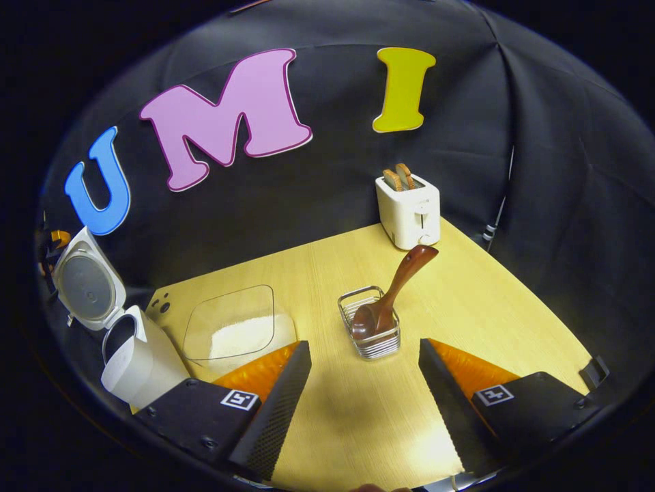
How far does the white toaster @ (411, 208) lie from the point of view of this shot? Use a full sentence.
The camera sees the white toaster @ (411, 208) at a depth of 46.6 centimeters.
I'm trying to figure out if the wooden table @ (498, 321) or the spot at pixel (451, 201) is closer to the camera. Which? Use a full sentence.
Between the wooden table @ (498, 321) and the spot at pixel (451, 201), the one closer to the camera is the wooden table @ (498, 321).
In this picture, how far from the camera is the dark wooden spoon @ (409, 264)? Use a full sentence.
The estimated depth of the dark wooden spoon @ (409, 264) from the camera is 24.0 centimeters.
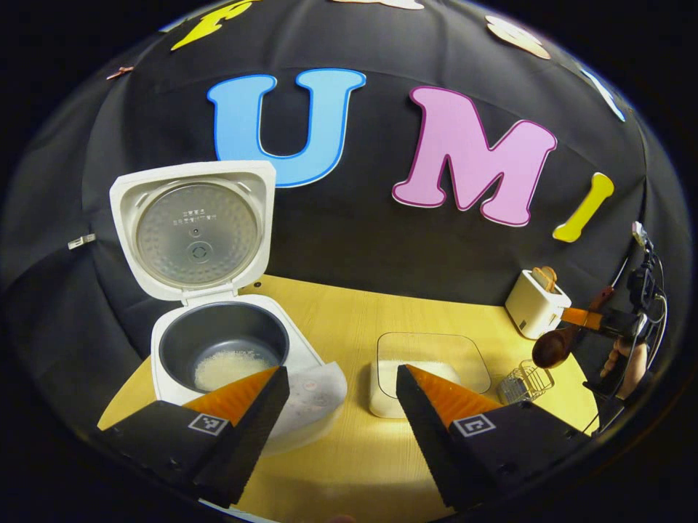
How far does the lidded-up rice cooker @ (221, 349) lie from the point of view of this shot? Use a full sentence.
The camera sees the lidded-up rice cooker @ (221, 349) at a depth of 37.3 centimeters.
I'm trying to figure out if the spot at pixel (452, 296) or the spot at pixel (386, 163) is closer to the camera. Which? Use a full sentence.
Between the spot at pixel (452, 296) and the spot at pixel (386, 163), the one closer to the camera is the spot at pixel (386, 163).
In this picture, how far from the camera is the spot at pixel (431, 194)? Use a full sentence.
The estimated depth of the spot at pixel (431, 194) from the camera is 45.9 centimeters.
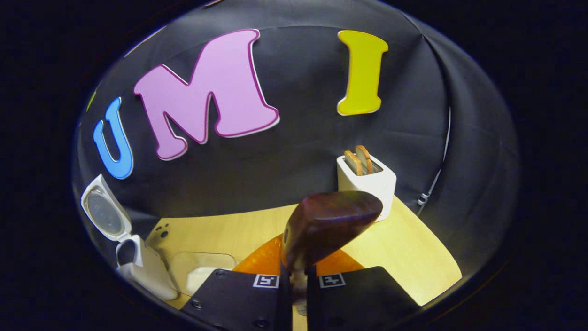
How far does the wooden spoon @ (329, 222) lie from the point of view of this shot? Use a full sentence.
The camera sees the wooden spoon @ (329, 222) at a depth of 4.9 centimeters.
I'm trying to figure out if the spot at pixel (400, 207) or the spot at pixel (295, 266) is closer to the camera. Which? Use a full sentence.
Between the spot at pixel (400, 207) and the spot at pixel (295, 266), the one closer to the camera is the spot at pixel (295, 266).
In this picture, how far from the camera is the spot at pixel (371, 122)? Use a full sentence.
The estimated depth of the spot at pixel (371, 122) from the camera is 42.0 centimeters.
